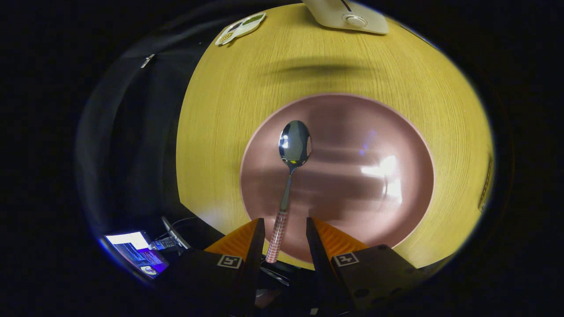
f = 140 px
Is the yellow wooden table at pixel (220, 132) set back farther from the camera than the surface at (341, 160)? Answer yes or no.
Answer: Yes
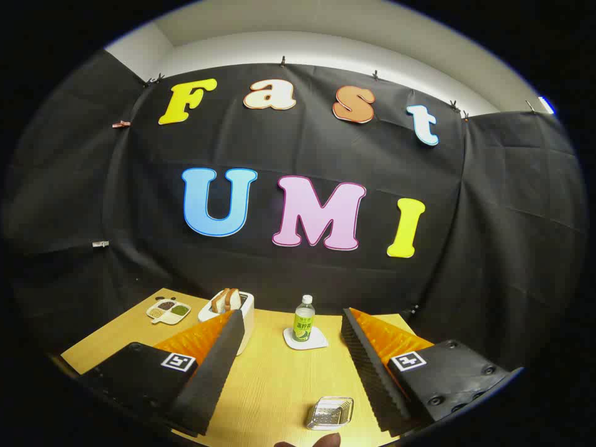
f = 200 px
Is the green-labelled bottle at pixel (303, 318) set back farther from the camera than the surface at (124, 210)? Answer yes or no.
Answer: No
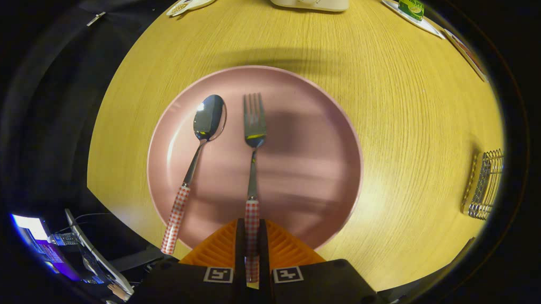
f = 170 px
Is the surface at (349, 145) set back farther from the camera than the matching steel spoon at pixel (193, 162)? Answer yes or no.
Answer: No
